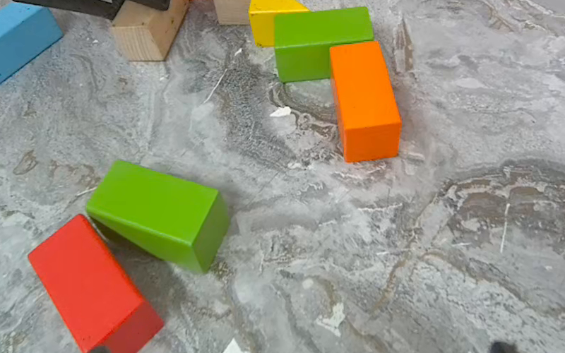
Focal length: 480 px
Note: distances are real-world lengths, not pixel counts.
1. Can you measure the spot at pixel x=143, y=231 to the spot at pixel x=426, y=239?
135 mm
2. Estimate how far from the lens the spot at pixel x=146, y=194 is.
236 mm
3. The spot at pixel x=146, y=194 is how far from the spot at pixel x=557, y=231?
199 mm
